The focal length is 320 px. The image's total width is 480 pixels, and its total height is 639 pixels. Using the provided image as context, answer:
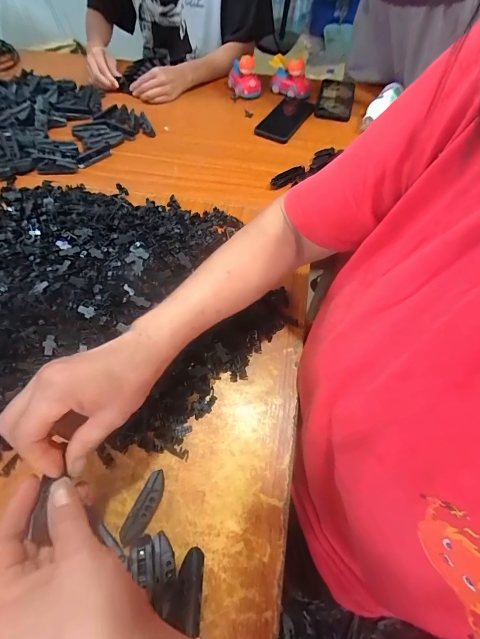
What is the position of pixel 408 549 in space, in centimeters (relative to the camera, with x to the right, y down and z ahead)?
(11.9, 16.2, 22.3)

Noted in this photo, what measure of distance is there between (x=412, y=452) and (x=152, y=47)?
4.014ft

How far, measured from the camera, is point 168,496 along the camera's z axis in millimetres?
349

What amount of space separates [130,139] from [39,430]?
25.62 inches

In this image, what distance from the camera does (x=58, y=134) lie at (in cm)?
67.5

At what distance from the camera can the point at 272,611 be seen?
0.994ft

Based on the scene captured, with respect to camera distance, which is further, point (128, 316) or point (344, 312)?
point (128, 316)

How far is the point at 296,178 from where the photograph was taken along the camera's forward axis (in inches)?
23.85

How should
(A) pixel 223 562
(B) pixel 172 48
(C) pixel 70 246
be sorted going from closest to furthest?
(A) pixel 223 562 < (C) pixel 70 246 < (B) pixel 172 48

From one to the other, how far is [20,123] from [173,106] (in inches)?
12.83

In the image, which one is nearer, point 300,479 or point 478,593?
point 478,593

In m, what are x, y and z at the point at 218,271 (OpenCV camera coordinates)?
(-0.022, -0.049, 0.324)

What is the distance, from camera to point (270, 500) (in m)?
0.346

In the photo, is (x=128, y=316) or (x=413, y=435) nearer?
(x=413, y=435)

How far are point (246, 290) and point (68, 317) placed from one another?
0.227 meters

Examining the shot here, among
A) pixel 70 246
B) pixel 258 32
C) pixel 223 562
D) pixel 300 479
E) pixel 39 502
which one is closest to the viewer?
pixel 39 502

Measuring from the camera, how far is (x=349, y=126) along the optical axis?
0.728 m

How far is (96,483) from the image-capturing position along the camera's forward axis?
1.166 feet

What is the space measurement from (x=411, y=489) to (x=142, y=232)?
1.456 feet

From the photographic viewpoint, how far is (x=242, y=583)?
313mm

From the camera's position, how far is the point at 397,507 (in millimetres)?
227

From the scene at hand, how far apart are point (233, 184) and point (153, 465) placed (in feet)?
1.651

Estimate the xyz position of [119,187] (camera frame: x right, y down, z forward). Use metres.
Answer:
(-0.224, -0.245, 0.587)
